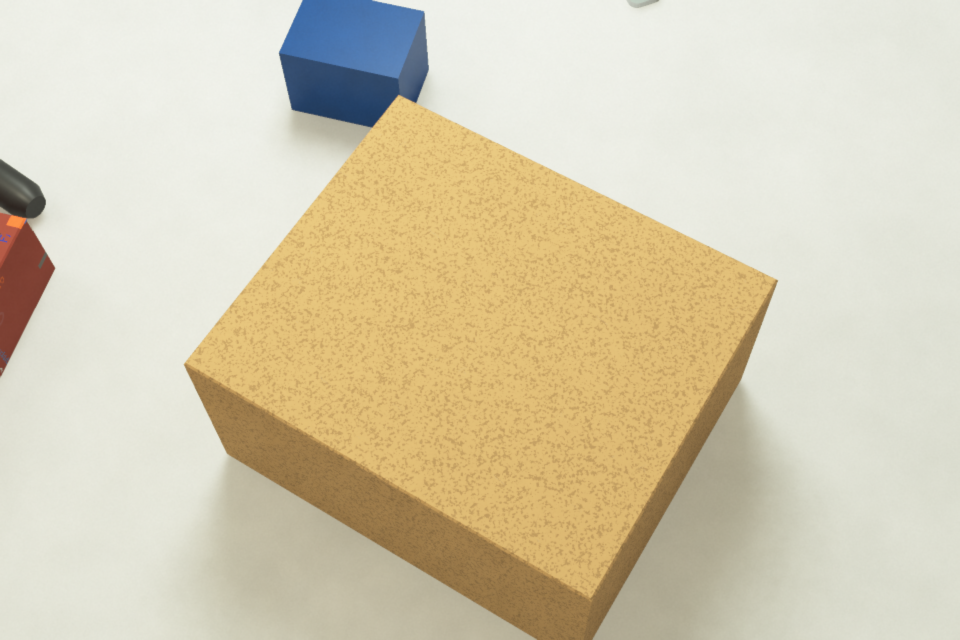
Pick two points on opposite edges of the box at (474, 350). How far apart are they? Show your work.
Actual size ≈ 16.7 cm
Endpoints: (367, 537), (572, 180)
Apparent size = sqrt((572 - 367)^2 + (537 - 180)^2) = 412 px
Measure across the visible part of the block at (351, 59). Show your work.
Actual size ≈ 7.4 cm
Endpoints: (282, 45), (426, 75)
Apparent size = sqrt((426 - 282)^2 + (75 - 45)^2) = 147 px
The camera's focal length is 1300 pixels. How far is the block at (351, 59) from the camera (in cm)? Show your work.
Depth = focal length * actual size / apparent size = 1300 * 7.4 / 147 = 65.4 cm
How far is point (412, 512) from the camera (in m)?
0.47
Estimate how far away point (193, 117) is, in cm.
64.6
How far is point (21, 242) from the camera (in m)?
0.57
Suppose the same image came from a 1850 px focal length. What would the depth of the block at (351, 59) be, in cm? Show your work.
Depth = focal length * actual size / apparent size = 1850 * 7.4 / 147 = 93.1 cm
